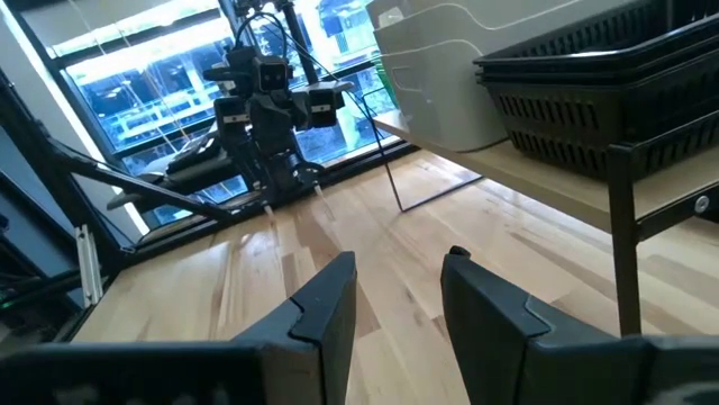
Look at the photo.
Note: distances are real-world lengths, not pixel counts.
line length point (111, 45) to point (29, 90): 2.3 ft
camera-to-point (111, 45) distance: 8.9 ft
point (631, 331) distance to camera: 0.6 ft
